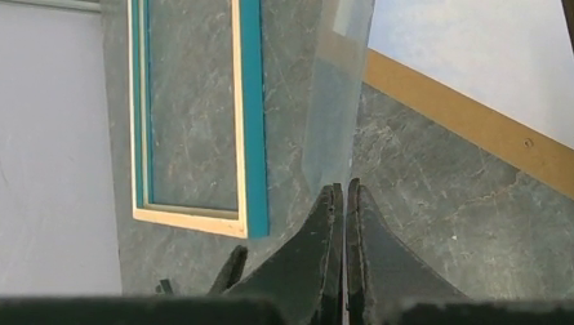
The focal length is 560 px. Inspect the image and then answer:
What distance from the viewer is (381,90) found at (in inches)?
13.60

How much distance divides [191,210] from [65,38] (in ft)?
1.86

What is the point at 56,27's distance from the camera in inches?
40.01

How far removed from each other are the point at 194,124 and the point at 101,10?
0.47 meters

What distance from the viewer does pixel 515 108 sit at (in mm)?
257

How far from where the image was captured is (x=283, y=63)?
17.92 inches

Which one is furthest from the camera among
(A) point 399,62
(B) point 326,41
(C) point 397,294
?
(B) point 326,41

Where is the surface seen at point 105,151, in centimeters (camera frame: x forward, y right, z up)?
(100.8, -31.0, 2.1)

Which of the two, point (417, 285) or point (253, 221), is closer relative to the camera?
point (417, 285)

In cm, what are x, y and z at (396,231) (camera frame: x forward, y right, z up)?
(34.2, 6.8, -4.2)

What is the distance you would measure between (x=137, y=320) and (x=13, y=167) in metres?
1.00

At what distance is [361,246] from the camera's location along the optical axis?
0.322 ft

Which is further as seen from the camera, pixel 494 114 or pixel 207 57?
pixel 207 57

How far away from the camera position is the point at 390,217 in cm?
34.6

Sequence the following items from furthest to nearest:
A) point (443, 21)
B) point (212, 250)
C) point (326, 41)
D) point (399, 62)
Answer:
point (212, 250)
point (326, 41)
point (399, 62)
point (443, 21)

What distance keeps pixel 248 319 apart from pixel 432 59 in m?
0.29

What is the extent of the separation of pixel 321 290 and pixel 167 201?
64.4 cm

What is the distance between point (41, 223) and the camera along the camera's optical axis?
0.94 meters

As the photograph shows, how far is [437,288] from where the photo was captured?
80 millimetres

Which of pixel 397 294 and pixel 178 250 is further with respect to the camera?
pixel 178 250

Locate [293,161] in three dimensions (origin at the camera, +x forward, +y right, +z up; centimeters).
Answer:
(44.6, 0.7, 0.1)

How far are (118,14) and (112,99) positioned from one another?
13.5cm

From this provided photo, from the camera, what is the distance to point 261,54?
1.595ft
